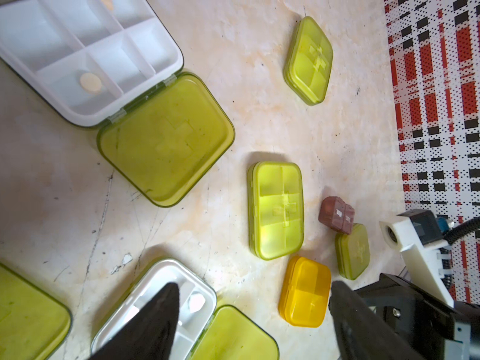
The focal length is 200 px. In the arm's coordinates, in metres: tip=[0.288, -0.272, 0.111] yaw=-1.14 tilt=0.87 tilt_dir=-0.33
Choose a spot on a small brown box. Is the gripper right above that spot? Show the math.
Small brown box: pixel (337, 213)
Spot straight below the gripper: (179, 252)
Offset right in the picture ≈ 0.212 m
Offset up in the picture ≈ 0.025 m
Picture right, in the arm's axes = (cos(yaw), sin(yaw)) = (cos(-1.14), sin(-1.14)) = (0.418, -0.909)
Picture up, in the arm's axes = (-sin(yaw), cos(yaw)) = (0.909, 0.418)
Move = offset right × picture right + offset up × picture up = 0.212 × (0.418, -0.909) + 0.025 × (0.909, 0.418) = (0.111, -0.182) m
Goal = tip + move = (0.288, -0.272) + (0.111, -0.182) = (0.399, -0.454) m
Length of the move = √(0.111² + (-0.182)²) = 0.213 m
Lined up (within 0.02 m)? 0.213 ≥ 0.02, so no
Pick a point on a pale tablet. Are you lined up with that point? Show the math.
Pale tablet: pixel (91, 84)
Spot straight below the gripper: (179, 252)
Offset right in the picture ≈ -0.067 m
Offset up in the picture ≈ 0.109 m
Picture right, in the arm's axes = (cos(yaw), sin(yaw)) = (cos(-1.14), sin(-1.14)) = (0.418, -0.909)
Picture up, in the arm's axes = (-sin(yaw), cos(yaw)) = (0.909, 0.418)
Move = offset right × picture right + offset up × picture up = -0.067 × (0.418, -0.909) + 0.109 × (0.909, 0.418) = (0.071, 0.106) m
Goal = tip + move = (0.288, -0.272) + (0.071, 0.106) = (0.359, -0.166) m
Length of the move = √(0.071² + 0.106²) = 0.128 m
Lined up (within 0.02 m)? 0.128 ≥ 0.02, so no
